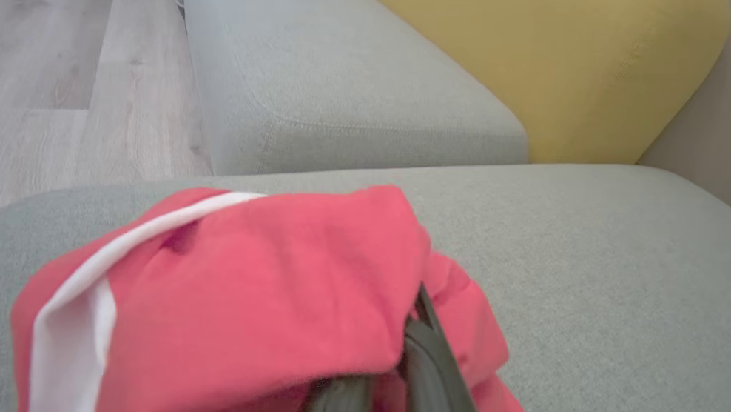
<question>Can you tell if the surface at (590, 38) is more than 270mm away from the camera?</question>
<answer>Yes</answer>
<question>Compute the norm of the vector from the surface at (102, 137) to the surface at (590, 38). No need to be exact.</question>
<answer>1076mm</answer>
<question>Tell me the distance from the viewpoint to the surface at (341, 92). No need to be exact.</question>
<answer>589mm</answer>
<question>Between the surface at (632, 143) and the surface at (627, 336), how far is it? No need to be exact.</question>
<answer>588mm</answer>
